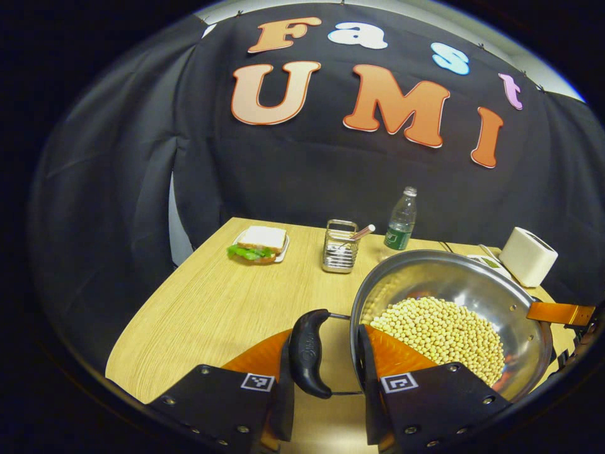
Prompt: I'm checking: the spot at pixel (230, 273) further than 10 inches from the camera? (Y/N)
Response: Y

Prompt: What's the range from the camera to the spot at pixel (356, 234) (inches)? Don't use digits.
Response: sixteen inches

Prompt: Measure the straight-line distance from the spot at pixel (311, 111) to the spot at pixel (312, 243). (in inches) Don't use digits.
Response: nineteen inches

Prompt: Distance from the spot at pixel (356, 234) to the spot at pixel (280, 118) (inches)? Don't use digits.
Response: twenty inches

Prompt: Check which of the spot at pixel (312, 243) and the spot at pixel (488, 228) is farther from the camera.
Response: the spot at pixel (488, 228)

Prompt: how far is the spot at pixel (368, 117) from the spot at pixel (488, 228) in real life
(in inches) Don't use digits.
Response: thirty-one inches

Prompt: Determine whether the spot at pixel (368, 117) is located at a distance greater than 40 inches from the camera. (Y/N)
Response: N

